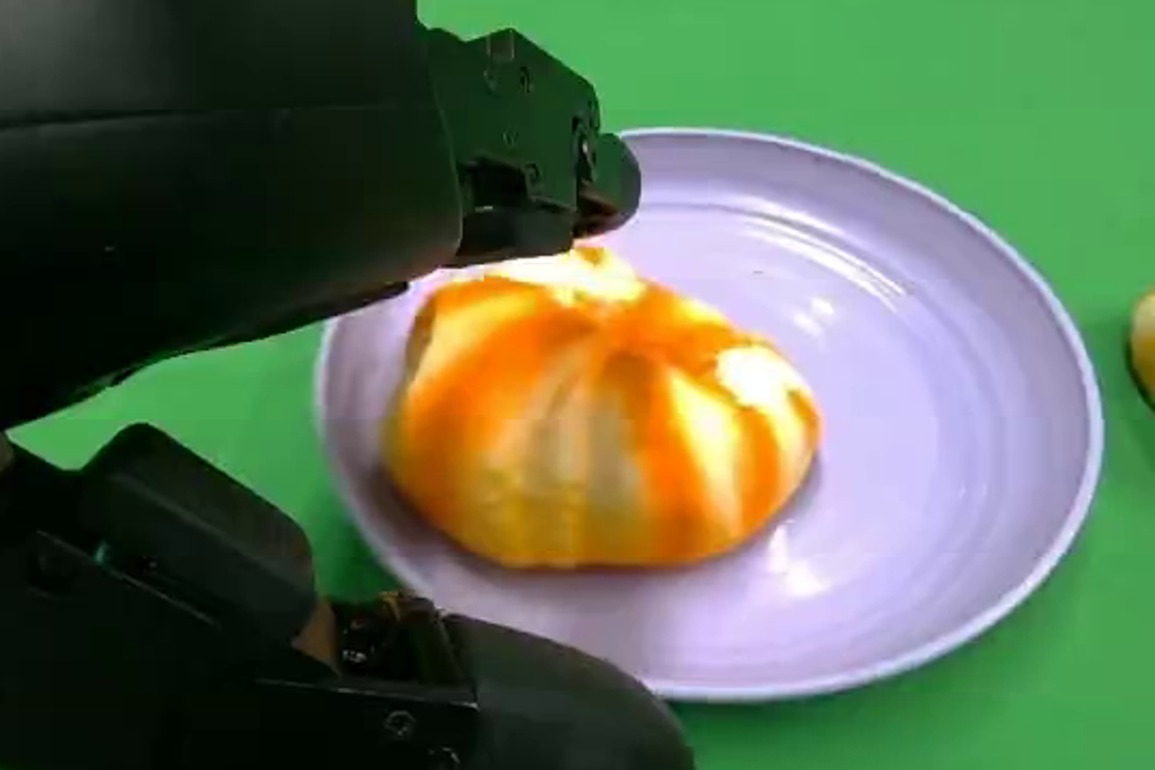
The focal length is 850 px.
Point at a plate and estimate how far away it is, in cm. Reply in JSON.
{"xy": [940, 512], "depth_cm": 21.3}
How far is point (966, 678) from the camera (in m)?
0.193
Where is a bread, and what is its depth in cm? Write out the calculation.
Position in the image: (596, 424)
Opposite edges: (413, 328), (759, 528)
Apparent size = √((759 - 413)² + (528 - 328)²) = 400 px
Real size ≈ 9.9 cm
Distance from the camera = focal length · real size / apparent size = 850 · 9.9 / 400 = 21.0 cm
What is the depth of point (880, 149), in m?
0.317
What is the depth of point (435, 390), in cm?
20.3
